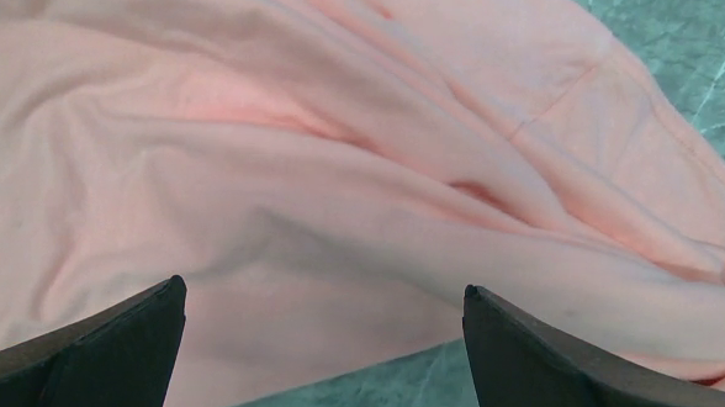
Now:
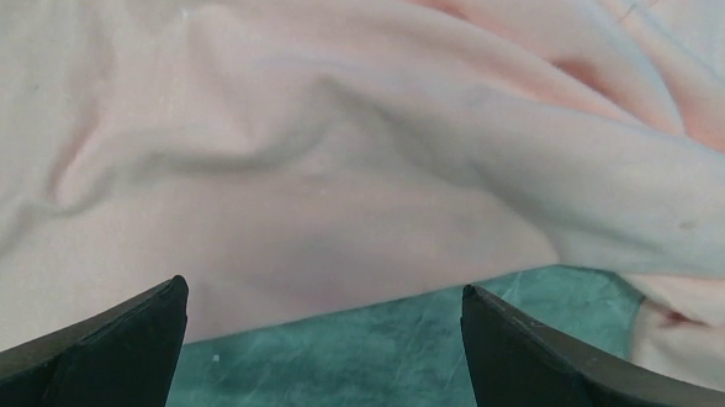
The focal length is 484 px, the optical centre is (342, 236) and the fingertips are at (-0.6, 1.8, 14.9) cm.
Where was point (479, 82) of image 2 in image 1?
[390, 203]
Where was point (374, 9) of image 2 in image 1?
[300, 147]
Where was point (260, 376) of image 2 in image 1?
out of view
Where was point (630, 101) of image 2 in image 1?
[519, 209]
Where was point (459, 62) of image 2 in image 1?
[373, 188]
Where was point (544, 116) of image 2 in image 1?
[447, 227]
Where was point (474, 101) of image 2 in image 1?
[386, 220]
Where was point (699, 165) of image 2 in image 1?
[578, 263]
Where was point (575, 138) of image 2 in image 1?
[473, 245]
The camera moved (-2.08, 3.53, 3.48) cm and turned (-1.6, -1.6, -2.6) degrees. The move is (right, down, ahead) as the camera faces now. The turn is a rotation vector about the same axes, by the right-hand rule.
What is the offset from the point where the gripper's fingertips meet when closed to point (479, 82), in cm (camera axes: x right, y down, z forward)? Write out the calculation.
In image 1: (390, 203)
Lens distortion: small
Corrected for the turn = (390, 203) rotated by (1.6, 1.6, 2.6) degrees = (406, 192)
Shift in y = 192 - 82 = 110 px
Pixels from centre = 192 - 236 = -44 px
Depth = (focal length * move down - pixels from centre * move ahead) / shift = (484 * 3.53 - (-44) * 3.48) / 110 = (1708.52 - (-153.12)) / 110 = 1861.64 / 110 = 16.9 cm
Right of the camera = (x - centre x) * depth / focal length = (479 - 342) * 16.9 / 484 = 4.8 cm
Down from the camera = (y - centre y) * depth / focal length = (82 - 236) * 16.9 / 484 = -5.4 cm
Offset = (right, down, depth) - fingertips = (4.8, -5.4, 16.9) - (-0.6, 1.8, 14.9) = (5.4, -7.2, 2.0) cm
Between the fingers? no
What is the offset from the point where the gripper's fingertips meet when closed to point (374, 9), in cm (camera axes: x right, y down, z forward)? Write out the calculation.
In image 1: (300, 147)
Lens distortion: small
Corrected for the turn = (300, 147) rotated by (1.6, 1.6, 2.6) degrees = (318, 132)
Shift in y = 132 - 9 = 123 px
Pixels from centre = 132 - 236 = -104 px
Depth = (focal length * move down - pixels from centre * move ahead) / shift = (484 * 3.53 - (-104) * 3.48) / 123 = (1708.52 - (-361.92)) / 123 = 2070.44 / 123 = 16.8 cm
Right of the camera = (x - centre x) * depth / focal length = (374 - 342) * 16.8 / 484 = 1.1 cm
Down from the camera = (y - centre y) * depth / focal length = (9 - 236) * 16.8 / 484 = -7.9 cm
Offset = (right, down, depth) - fingertips = (1.1, -7.9, 16.8) - (-0.6, 1.8, 14.9) = (1.7, -9.7, 1.9) cm
Between the fingers? no
